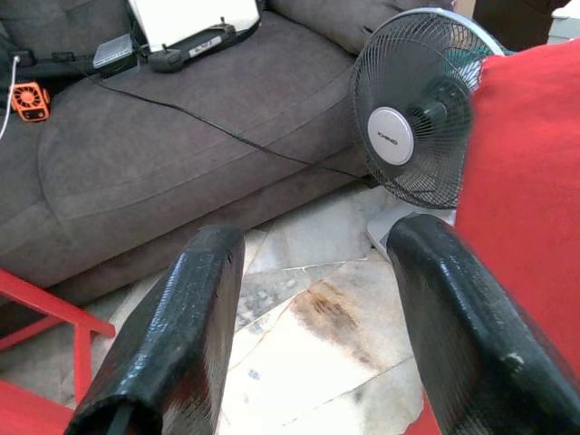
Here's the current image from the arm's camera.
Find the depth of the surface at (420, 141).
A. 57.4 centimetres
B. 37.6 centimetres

A

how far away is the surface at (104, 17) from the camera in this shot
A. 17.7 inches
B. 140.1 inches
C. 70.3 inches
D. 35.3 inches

D

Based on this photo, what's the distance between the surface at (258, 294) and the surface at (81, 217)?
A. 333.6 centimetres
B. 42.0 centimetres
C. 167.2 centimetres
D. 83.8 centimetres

B

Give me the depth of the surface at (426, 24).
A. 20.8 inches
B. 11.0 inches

A

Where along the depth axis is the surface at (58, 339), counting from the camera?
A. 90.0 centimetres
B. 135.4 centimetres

A

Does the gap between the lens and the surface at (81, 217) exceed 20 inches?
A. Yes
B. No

A

